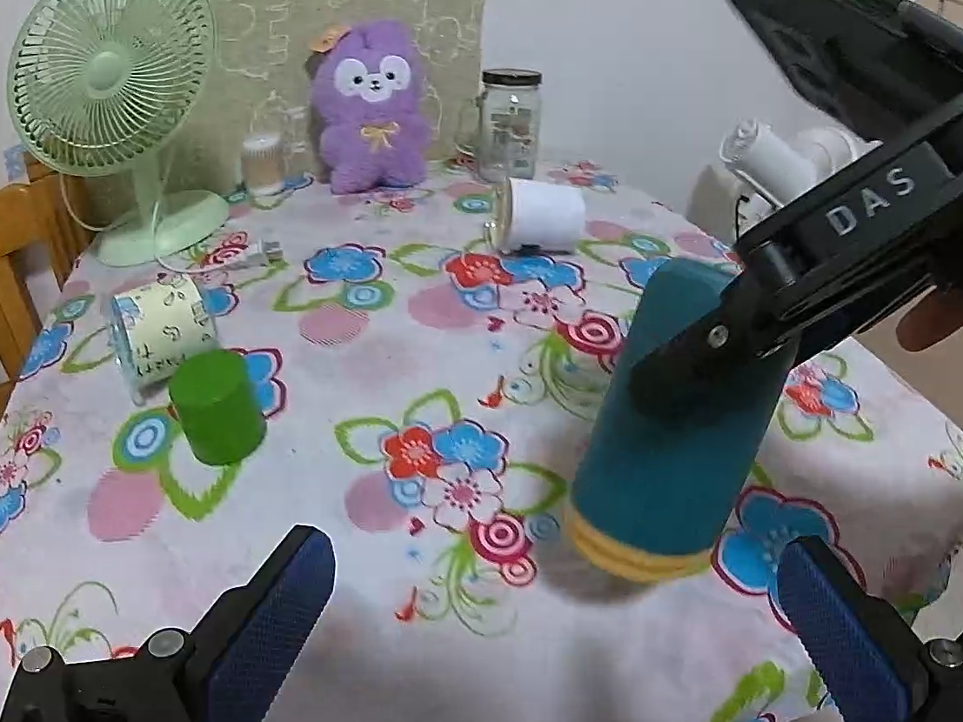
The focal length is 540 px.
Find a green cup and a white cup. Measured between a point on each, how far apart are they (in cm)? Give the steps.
Green cup: pixel (217, 406), depth: about 24.0 cm
White cup: pixel (539, 215), depth: about 44.5 cm
Offset across the image: about 22.5 cm
Depth offset = 44.5 - 24.0 = 20.5 cm
Distance = sqrt(offset across the image^2 + depth offset^2) = sqrt(22.5^2 + 20.5^2) = 30.4 cm
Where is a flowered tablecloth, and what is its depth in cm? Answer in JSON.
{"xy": [409, 606], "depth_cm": 21.4}
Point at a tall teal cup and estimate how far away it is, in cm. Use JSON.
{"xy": [661, 432], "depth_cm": 16.4}
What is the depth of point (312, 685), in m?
0.178
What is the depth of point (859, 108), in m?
0.132
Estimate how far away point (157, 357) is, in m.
0.274
